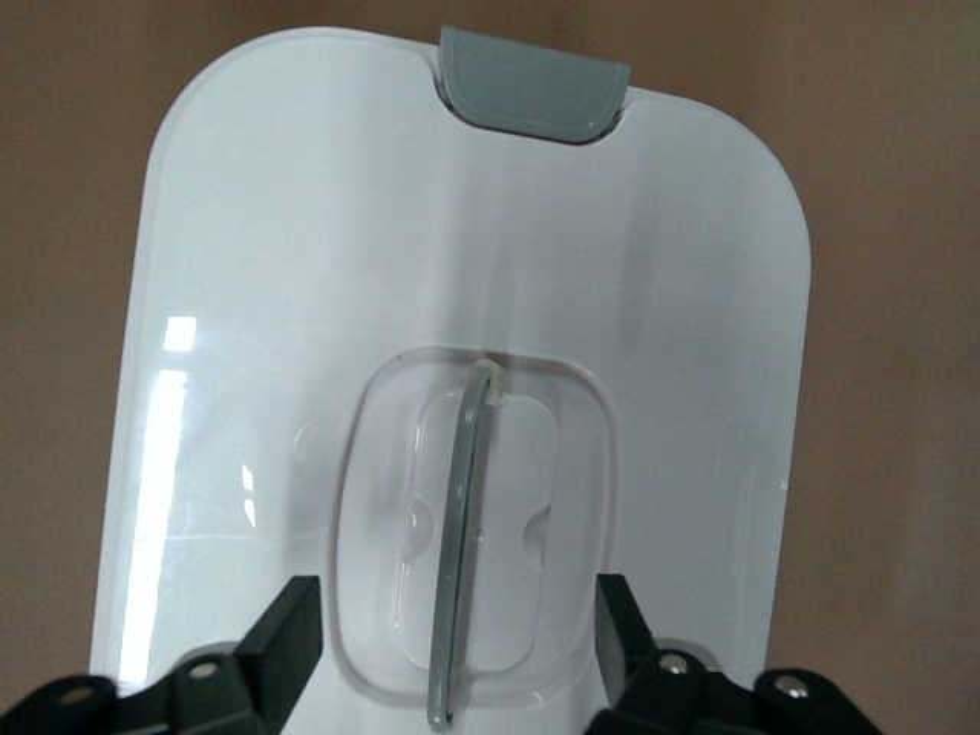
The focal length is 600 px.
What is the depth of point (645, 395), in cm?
21.1
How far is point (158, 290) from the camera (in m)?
0.174
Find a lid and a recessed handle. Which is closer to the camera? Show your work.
Lid: at (245, 259), depth ≈ 18.1 cm
Recessed handle: at (467, 536), depth ≈ 20.4 cm
Depths: 18.1 < 20.4
Closer: lid
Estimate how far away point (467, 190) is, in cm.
19.4
